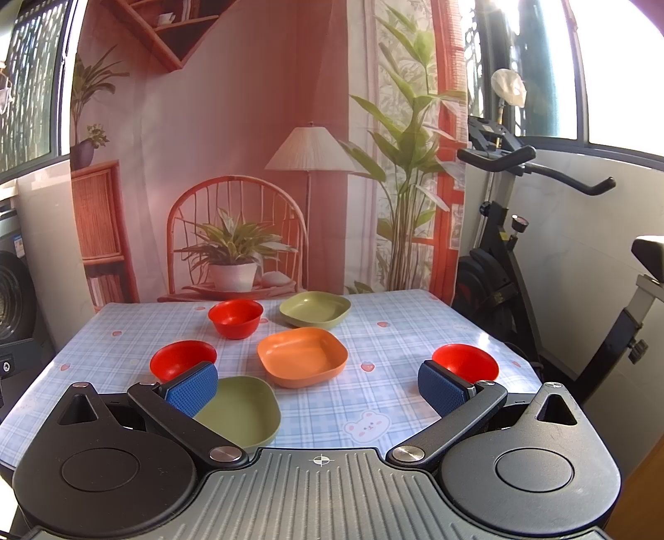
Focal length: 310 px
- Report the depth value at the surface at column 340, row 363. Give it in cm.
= 53.7
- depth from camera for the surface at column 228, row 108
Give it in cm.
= 71.7
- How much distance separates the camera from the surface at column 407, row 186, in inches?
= 34.4
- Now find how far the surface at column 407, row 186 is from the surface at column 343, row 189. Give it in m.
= 0.198
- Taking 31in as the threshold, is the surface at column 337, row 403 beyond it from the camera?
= no
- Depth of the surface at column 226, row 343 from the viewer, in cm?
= 62.3
